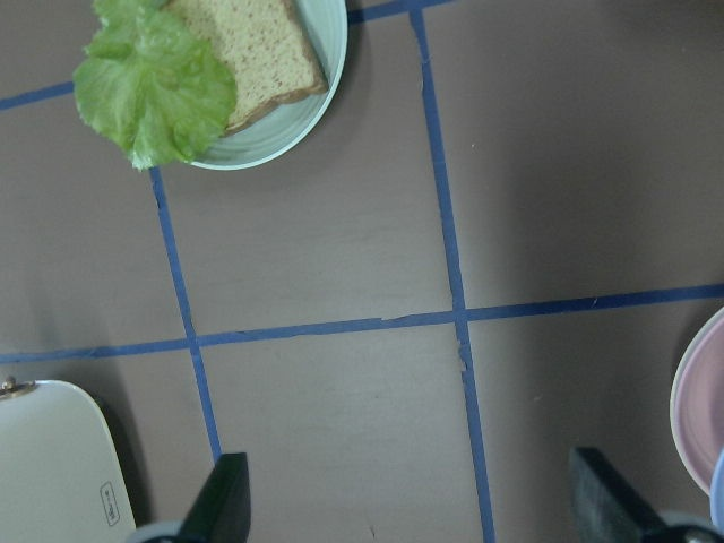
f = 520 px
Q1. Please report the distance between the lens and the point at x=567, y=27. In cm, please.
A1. It's 39.9 cm away.

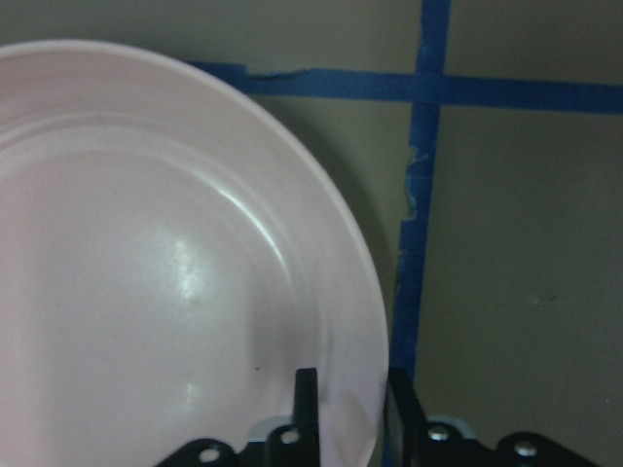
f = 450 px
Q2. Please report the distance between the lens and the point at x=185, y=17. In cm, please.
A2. It's 16.2 cm away.

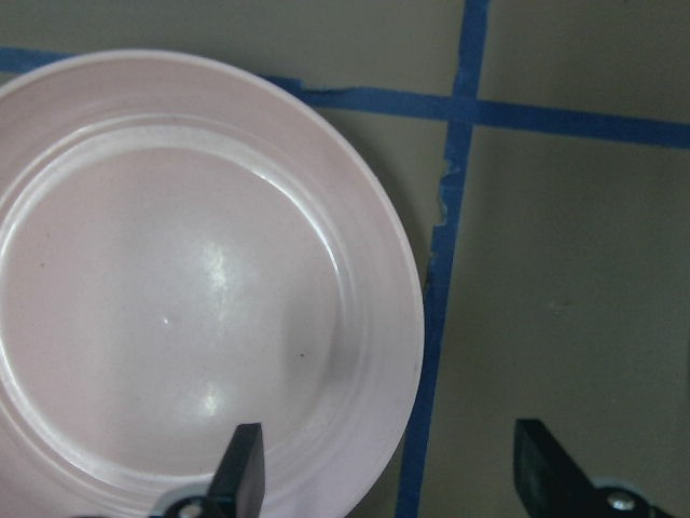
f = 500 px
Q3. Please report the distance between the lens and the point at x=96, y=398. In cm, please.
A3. It's 21.5 cm away.

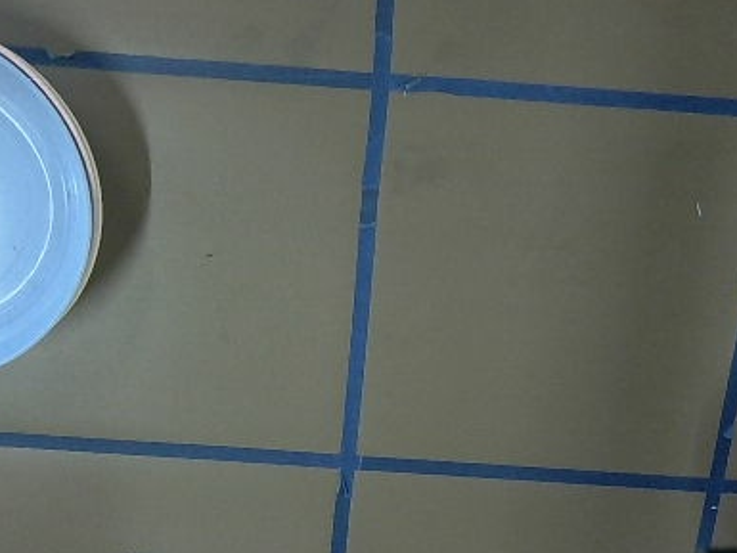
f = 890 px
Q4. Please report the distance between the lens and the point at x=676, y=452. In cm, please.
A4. It's 57.5 cm away.

